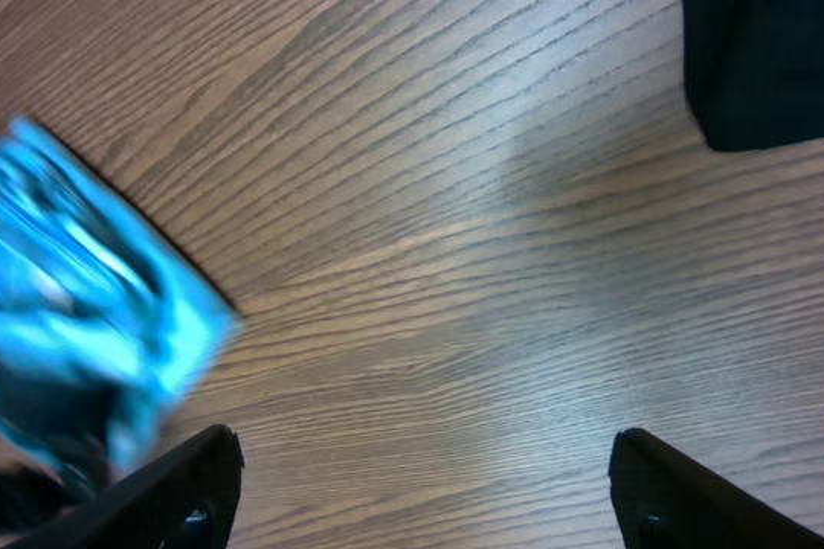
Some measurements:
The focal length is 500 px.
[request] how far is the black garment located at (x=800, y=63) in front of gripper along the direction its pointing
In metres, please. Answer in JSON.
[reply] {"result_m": 0.124}
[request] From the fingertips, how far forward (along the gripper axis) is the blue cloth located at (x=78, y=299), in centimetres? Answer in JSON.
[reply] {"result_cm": 23.1}
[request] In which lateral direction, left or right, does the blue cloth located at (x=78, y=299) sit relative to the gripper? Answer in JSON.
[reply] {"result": "left"}
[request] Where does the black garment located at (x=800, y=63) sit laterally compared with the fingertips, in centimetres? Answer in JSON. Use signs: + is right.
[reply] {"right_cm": 13.7}
